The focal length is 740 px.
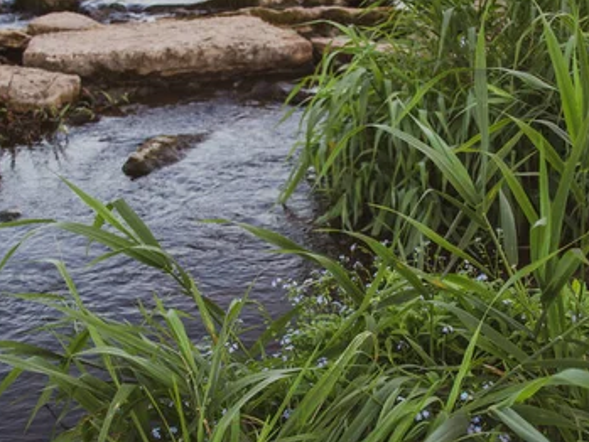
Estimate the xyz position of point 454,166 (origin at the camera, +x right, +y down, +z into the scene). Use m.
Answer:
(0.38, -0.13, 1.74)

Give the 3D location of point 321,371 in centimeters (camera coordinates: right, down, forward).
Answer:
(6, 35, 172)

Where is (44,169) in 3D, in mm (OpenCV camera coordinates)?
(-1374, -287, 4180)

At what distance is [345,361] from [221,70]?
4.44 metres

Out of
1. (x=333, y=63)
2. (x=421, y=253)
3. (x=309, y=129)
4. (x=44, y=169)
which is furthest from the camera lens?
(x=333, y=63)

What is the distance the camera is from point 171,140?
4.36 m

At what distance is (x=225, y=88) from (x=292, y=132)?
1.09 meters

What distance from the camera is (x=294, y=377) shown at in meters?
1.79

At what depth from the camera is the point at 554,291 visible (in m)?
1.41

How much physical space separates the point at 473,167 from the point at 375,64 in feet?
2.11

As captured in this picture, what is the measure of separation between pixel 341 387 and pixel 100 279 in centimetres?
154

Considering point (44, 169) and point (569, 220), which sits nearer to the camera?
point (569, 220)

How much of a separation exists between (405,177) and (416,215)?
154mm

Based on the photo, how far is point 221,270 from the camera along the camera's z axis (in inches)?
118

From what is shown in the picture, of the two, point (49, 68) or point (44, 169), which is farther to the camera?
point (49, 68)

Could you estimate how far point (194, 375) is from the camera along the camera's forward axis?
5.38ft

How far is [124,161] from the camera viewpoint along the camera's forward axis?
427 cm

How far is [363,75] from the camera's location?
317 cm

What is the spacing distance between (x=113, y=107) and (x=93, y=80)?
1.64 feet

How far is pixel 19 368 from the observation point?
1631mm

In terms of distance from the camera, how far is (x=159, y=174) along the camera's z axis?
4.04m

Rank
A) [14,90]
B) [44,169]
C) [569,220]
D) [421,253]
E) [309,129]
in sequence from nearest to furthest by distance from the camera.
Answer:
[421,253] → [569,220] → [309,129] → [44,169] → [14,90]

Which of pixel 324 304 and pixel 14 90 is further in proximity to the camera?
pixel 14 90
